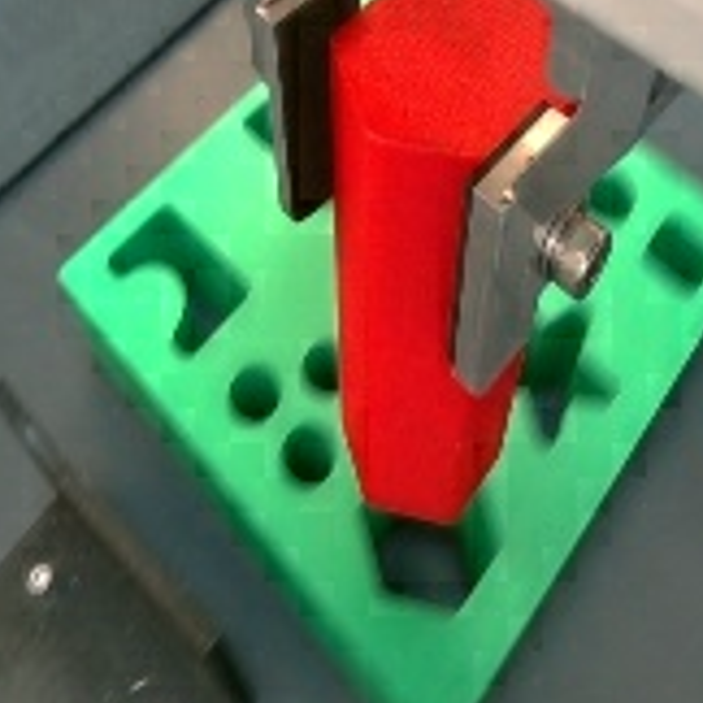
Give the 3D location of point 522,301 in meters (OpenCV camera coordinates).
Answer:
(0.033, -0.007, 0.132)

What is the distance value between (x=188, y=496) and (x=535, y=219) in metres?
0.234

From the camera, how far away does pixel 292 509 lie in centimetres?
25.7

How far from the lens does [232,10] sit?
0.465 m

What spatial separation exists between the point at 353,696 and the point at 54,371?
0.196m

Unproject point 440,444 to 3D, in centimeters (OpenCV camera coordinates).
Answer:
(2.2, 1.8, 17.0)

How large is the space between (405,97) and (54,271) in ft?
0.978

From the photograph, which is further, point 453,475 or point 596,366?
point 596,366

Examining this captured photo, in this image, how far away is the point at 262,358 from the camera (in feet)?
0.945

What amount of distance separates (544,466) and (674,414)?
4.13 inches

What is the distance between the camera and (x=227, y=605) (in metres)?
0.291

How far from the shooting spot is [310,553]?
24.9 cm

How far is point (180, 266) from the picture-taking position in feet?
1.145

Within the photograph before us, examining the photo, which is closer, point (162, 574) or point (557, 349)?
point (162, 574)

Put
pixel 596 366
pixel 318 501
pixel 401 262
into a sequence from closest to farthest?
pixel 401 262, pixel 318 501, pixel 596 366

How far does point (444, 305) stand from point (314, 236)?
180 mm

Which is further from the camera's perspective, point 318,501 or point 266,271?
point 266,271

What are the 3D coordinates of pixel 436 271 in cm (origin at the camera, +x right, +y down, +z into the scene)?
(1.7, -1.2, 13.9)

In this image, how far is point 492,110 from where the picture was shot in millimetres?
127

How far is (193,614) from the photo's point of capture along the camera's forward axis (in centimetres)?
22.2

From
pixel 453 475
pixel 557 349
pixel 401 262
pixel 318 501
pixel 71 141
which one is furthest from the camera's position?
pixel 71 141

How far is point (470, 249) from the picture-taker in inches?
5.00

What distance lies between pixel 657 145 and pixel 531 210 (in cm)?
33.8
